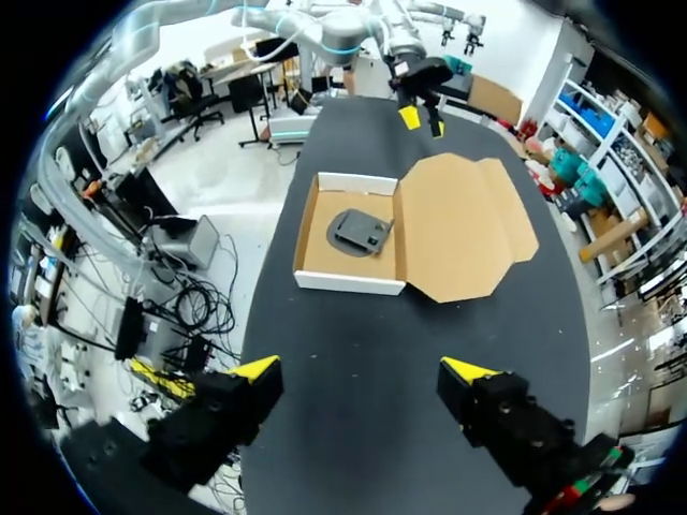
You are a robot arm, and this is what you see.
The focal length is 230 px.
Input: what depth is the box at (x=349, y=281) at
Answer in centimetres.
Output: Its depth is about 28.5 cm.
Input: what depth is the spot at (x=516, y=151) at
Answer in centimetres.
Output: Its depth is about 205.8 cm.
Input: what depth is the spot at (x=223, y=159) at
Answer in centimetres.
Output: Its depth is about 156.5 cm.
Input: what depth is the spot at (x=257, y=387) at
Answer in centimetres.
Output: Its depth is about 8.2 cm.
